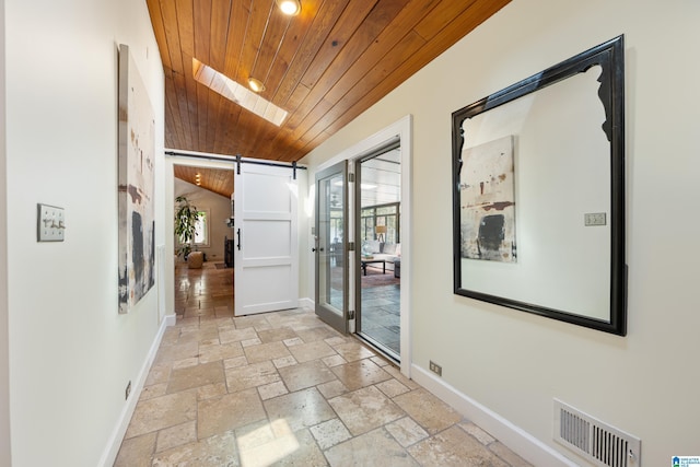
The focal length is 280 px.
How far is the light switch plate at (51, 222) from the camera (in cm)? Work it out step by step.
Opposite edges: (50, 205), (50, 242)
Actual size ~ 11.3 cm
Apparent size = 242 - 205 = 37 px
Distance = focal length * actual size / apparent size = 280 * 11.3 / 37 = 85.5 cm
